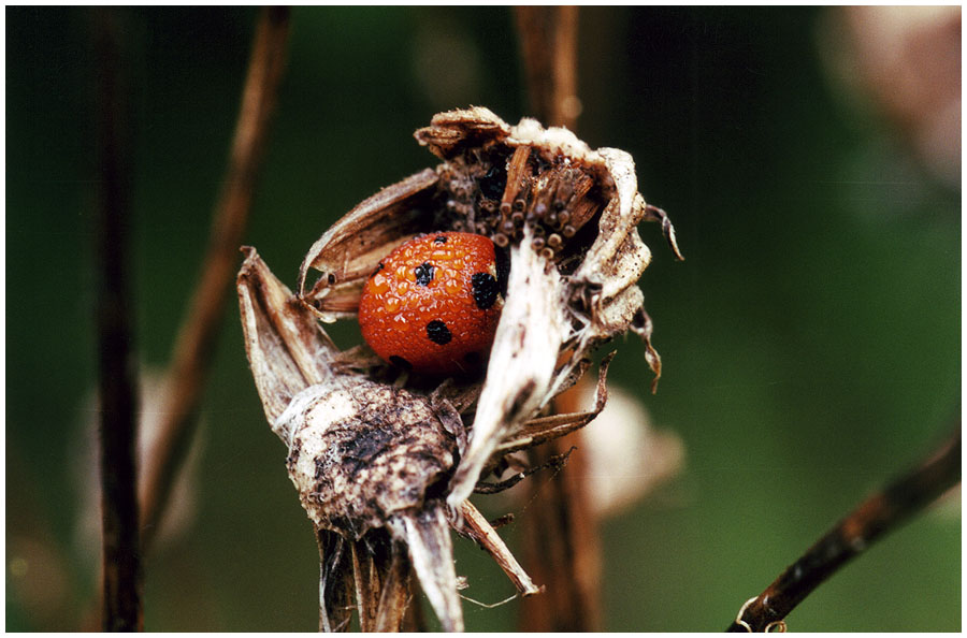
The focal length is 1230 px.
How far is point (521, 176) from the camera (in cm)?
4.7
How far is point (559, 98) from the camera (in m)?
0.06
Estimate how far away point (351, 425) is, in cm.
4.6
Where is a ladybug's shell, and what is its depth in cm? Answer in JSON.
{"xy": [434, 303], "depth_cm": 4.6}
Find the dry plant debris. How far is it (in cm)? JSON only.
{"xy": [452, 425], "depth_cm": 4.6}
